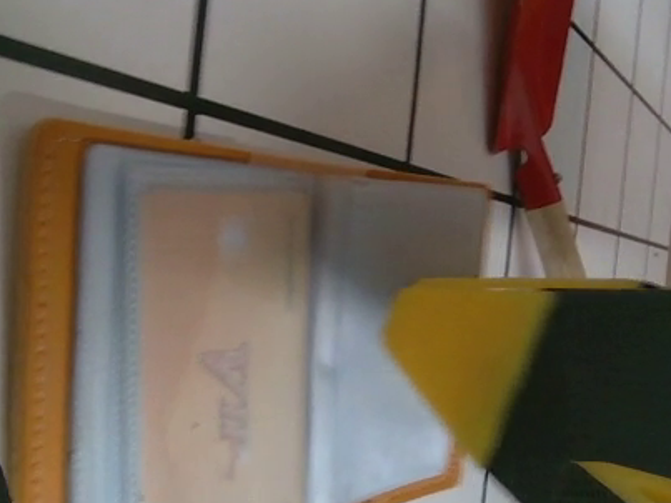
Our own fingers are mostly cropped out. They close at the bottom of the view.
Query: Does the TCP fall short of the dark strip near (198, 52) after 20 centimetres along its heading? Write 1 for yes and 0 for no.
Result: 0
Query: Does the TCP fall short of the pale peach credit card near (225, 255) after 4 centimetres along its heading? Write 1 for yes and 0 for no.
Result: 1
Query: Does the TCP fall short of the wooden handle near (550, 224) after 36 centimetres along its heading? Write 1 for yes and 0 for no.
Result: 0
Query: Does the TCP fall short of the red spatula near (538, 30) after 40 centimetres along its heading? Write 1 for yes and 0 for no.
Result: 0
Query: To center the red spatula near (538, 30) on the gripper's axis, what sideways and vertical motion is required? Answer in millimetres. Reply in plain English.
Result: The sideways and vertical offset from the gripper's axis to the red spatula near (538, 30) is 109 millimetres right and 33 millimetres up.
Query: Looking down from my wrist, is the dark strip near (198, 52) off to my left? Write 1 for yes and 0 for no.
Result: 1
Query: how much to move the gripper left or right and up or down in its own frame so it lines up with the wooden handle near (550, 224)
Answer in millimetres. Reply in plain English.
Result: To line the gripper up with the wooden handle near (550, 224) in its own frame, it should move 121 millimetres right and 46 millimetres down.
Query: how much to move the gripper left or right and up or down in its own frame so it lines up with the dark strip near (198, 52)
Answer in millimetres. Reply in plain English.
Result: Aligning the claw with the dark strip near (198, 52) in the gripper's own frame takes 18 millimetres left and 46 millimetres up.
